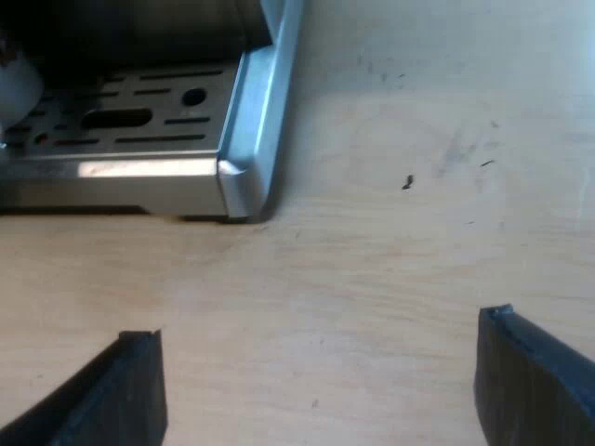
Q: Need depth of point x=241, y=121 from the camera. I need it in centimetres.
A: 39
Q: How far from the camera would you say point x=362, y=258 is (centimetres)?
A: 38
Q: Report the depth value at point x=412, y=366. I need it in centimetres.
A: 33
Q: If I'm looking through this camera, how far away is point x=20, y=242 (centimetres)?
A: 44
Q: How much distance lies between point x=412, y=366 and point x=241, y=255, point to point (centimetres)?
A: 14
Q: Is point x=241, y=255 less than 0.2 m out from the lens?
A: no
